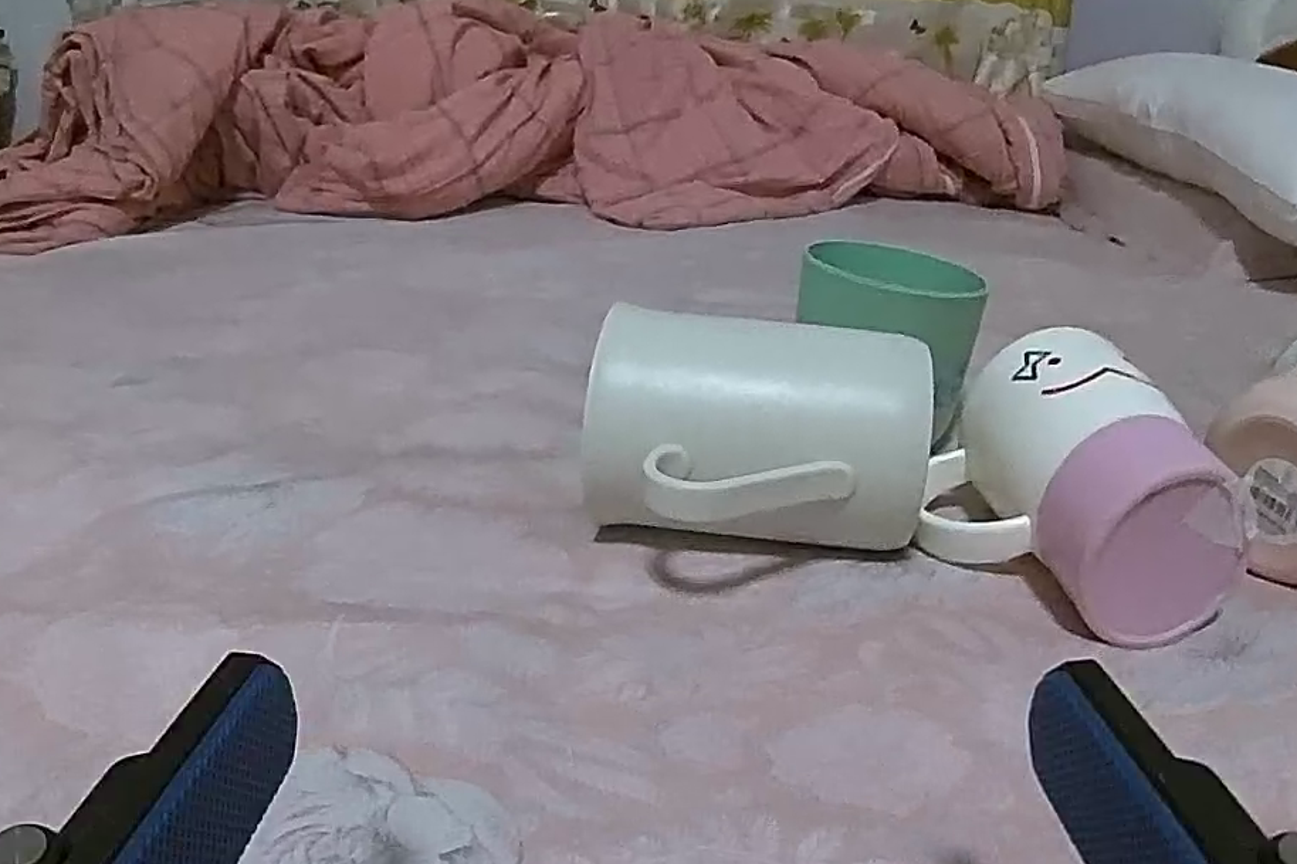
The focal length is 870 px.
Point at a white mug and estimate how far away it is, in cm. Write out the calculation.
Location: (754, 429)
Endpoints: (583, 412), (929, 449)
Size in the image = √((929 − 583)² + (449 − 412)²) = 348 px
Actual size ≈ 11.0 cm
Distance from the camera = focal length × actual size / size in the image = 870 × 11.0 / 348 = 27.5 cm
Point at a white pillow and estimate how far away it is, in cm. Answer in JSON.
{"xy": [1272, 152], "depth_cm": 75.6}
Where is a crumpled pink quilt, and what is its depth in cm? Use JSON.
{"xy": [491, 124], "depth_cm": 100.5}
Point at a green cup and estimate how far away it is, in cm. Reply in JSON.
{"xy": [896, 308], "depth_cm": 36.6}
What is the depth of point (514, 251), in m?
0.784
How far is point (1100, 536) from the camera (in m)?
0.223
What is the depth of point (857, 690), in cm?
21.8
